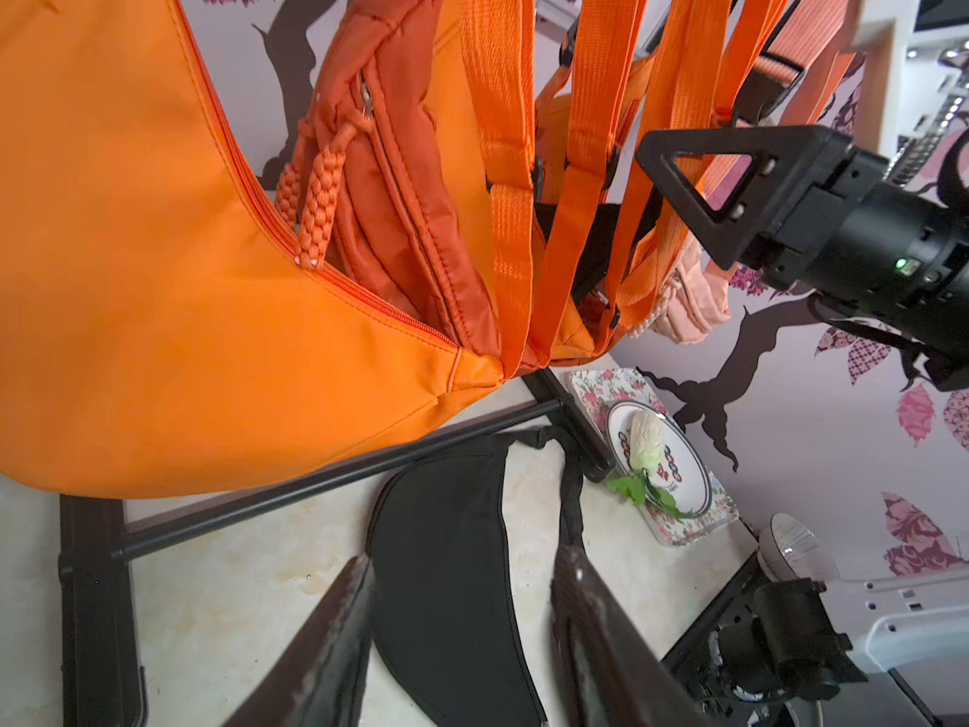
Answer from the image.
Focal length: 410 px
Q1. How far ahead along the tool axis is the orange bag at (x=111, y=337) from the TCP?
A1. ~80mm

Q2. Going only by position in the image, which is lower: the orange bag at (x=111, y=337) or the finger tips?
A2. the finger tips

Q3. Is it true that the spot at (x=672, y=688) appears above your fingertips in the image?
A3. no

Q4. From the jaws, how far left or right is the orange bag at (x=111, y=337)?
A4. 135mm left

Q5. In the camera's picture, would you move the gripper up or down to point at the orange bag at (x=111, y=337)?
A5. up

